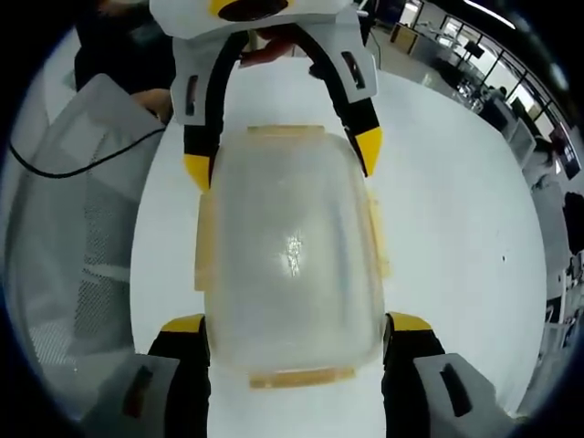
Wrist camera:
[request] Please tell me the depth of the surface at (217, 128) as seen from the camera.
[reply] 0.113 m
[request] Looking at this photo, what's the depth of the surface at (329, 284)?
[reply] 0.137 m
[request] how far away is the surface at (339, 232) from the camera in this shot
[reply] 0.149 m
[request] Say how far the surface at (329, 284) is from the surface at (196, 157).
[reply] 0.135 m
[request] Please report how much more distance separates the camera from the surface at (385, 172) than from the surface at (196, 157).
[reply] 0.106 m
[request] Tell me the distance between the camera and the surface at (142, 203).
[reply] 0.190 m
[request] In this photo, does the surface at (287, 362) lie less than 0.074 m from the point the shot was taken from?
[reply] No
